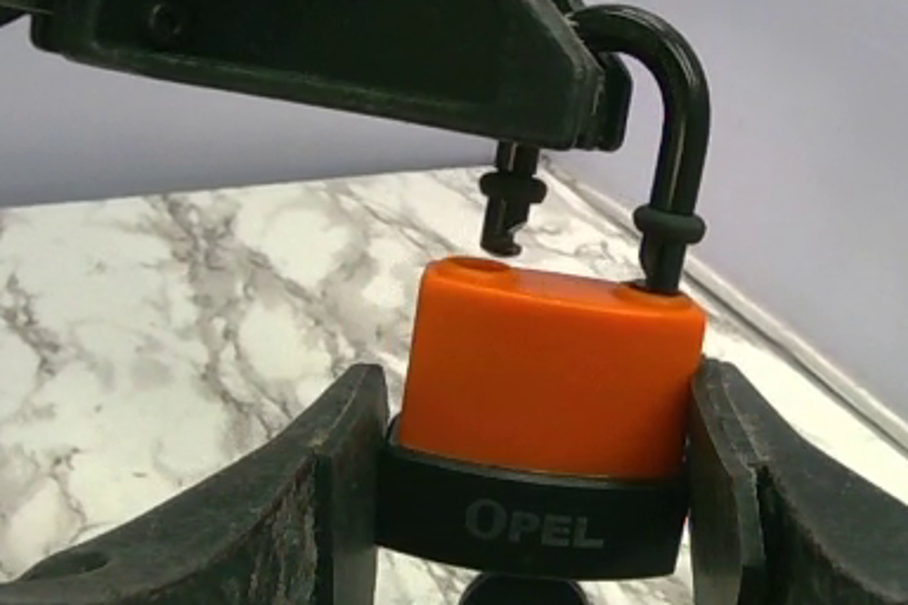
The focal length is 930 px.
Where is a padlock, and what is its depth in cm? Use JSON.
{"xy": [535, 454], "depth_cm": 13.1}
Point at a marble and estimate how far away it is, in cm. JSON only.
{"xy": [46, 367], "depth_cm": 50.9}
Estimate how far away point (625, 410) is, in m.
0.13
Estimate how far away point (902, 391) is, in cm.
70.2
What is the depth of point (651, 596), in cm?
48.6
